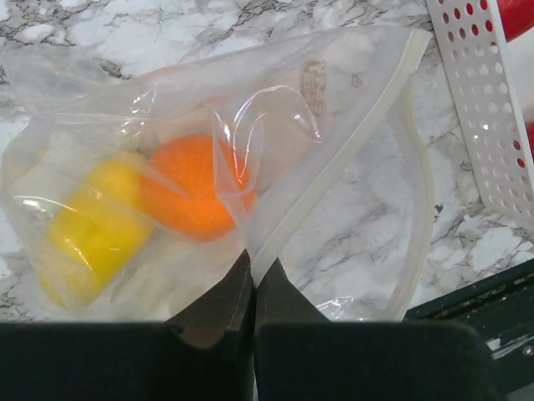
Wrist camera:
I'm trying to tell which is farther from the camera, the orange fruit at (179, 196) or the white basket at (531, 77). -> The white basket is farther.
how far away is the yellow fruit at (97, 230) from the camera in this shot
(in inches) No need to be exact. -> 11 in.
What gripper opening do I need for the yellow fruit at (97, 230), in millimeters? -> Maybe 63 mm.
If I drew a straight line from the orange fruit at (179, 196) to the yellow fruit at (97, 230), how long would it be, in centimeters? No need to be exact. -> Around 7 cm, point to point.
